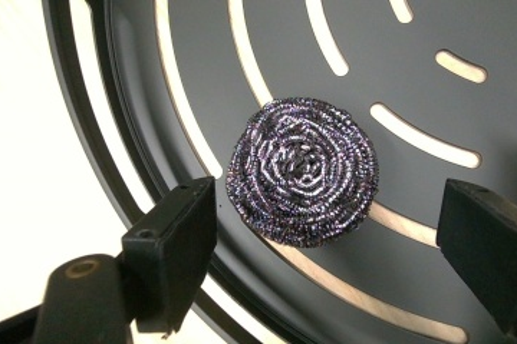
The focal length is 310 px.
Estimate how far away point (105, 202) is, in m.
0.163
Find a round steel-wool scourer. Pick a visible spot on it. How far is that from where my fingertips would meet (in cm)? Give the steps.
Where the fingertips would meet: at (321, 195), depth ≈ 11.2 cm
Round steel-wool scourer: at (302, 181), depth ≈ 11.3 cm
Ahead = object depth − fingertip depth = 11.3 − 11.2 = 0.1 cm
Right of the fingertips ≈ -0.7 cm
Down from the fingertips ≈ -0.5 cm
Distance = √(ahead² + right² + down²) = √(0.1² + (-0.7)² + (-0.5)²) = 0.9 cm
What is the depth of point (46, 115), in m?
0.169
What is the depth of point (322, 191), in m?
0.113
